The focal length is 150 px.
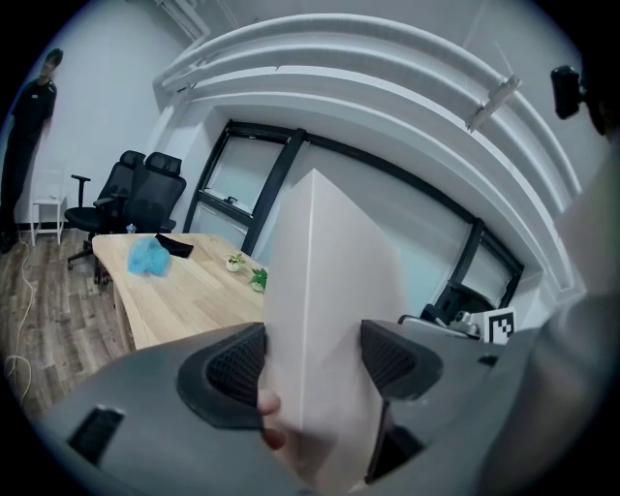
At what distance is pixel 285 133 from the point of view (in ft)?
3.579

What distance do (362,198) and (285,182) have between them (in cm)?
65.7

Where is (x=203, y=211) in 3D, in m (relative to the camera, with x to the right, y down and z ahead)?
(-1.210, -0.419, 1.402)

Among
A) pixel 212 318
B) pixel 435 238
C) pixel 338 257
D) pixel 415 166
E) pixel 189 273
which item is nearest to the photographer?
pixel 338 257

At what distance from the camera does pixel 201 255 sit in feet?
2.015

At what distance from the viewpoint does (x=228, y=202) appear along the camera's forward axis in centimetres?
129.0

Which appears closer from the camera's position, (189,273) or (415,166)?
(189,273)

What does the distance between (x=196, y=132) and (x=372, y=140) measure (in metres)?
1.599

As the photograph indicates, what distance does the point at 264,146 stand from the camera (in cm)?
119.1

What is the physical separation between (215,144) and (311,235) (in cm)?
191.5

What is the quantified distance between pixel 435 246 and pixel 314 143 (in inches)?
51.34

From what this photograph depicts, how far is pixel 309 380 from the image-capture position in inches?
2.34

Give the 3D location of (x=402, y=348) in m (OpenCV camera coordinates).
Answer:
(0.039, 0.043, 0.049)

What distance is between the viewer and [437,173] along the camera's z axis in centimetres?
72.1

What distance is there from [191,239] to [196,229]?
102.1cm

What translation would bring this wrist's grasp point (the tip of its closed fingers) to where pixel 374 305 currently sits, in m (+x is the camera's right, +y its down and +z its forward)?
(0.044, -0.007, 0.000)

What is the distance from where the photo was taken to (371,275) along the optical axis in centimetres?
11.7

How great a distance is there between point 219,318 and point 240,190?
1.285m

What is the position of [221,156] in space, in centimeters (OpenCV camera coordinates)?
(-100.6, -103.4, 132.0)

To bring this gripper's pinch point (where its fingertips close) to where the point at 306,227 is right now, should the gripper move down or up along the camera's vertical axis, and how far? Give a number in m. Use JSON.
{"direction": "up", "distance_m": 0.068}

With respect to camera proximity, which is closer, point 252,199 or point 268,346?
point 268,346

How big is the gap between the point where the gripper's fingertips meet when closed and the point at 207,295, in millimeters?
477

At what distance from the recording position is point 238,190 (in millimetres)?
1299

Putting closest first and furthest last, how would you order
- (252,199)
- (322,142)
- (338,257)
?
(338,257), (322,142), (252,199)

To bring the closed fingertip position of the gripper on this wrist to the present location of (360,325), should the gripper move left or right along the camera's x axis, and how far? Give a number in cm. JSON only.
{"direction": "right", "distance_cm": 2.8}

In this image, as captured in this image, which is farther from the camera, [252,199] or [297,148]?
[252,199]

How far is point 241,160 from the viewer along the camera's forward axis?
4.162 feet
